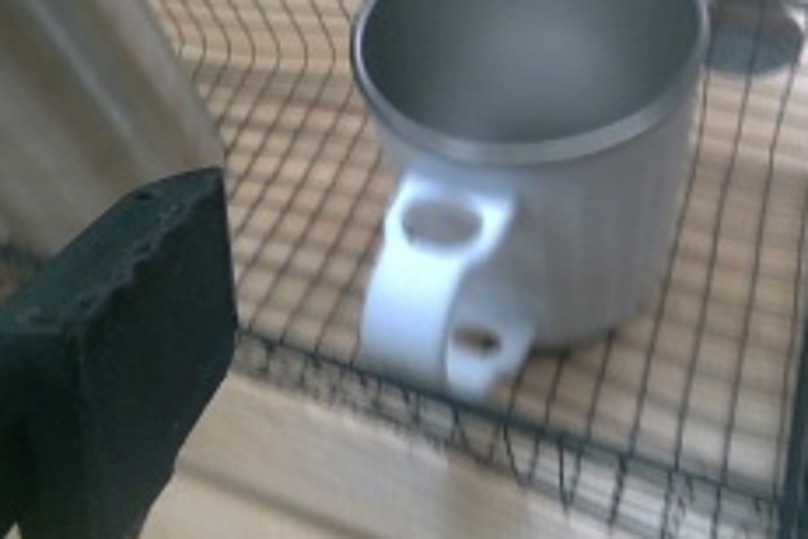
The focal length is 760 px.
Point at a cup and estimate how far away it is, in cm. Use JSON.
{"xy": [529, 33], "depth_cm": 23.1}
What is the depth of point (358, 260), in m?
0.270
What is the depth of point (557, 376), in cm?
23.3
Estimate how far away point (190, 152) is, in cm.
28.2
